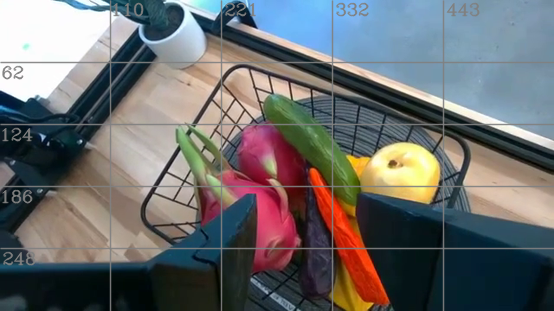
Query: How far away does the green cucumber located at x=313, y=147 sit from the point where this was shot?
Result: 12.3 inches
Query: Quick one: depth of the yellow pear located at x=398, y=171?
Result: 10.3 inches
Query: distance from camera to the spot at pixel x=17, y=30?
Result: 28.4 inches
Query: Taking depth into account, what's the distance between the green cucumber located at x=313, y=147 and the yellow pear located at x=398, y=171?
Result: 3.7 inches
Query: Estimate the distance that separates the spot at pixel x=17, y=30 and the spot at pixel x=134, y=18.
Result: 20.7 inches
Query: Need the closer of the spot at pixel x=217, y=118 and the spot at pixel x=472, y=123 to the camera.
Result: the spot at pixel x=472, y=123
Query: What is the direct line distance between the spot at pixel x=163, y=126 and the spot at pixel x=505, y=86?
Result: 59.8 inches
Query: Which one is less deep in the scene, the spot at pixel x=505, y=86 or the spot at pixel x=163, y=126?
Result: the spot at pixel x=163, y=126
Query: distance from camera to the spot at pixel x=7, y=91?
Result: 25.2 inches
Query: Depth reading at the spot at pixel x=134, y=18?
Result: 18.2 inches
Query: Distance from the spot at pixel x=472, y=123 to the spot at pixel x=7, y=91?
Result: 36.9 inches
